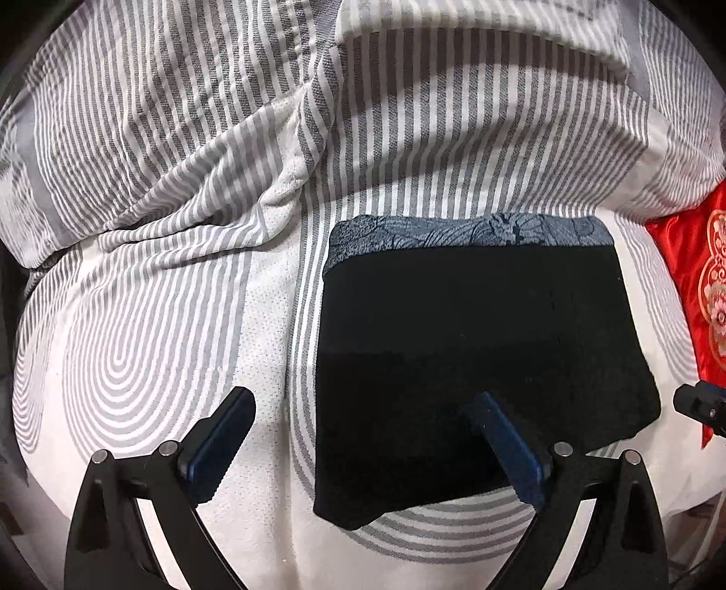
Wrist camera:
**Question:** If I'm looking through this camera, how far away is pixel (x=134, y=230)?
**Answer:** 10.6 inches

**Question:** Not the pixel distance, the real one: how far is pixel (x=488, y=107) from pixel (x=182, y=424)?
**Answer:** 15.9 inches

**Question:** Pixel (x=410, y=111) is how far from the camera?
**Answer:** 7.9 inches

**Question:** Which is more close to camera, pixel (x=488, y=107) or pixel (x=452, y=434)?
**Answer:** Pixel (x=452, y=434)

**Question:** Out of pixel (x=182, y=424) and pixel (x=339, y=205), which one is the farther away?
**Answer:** Pixel (x=339, y=205)

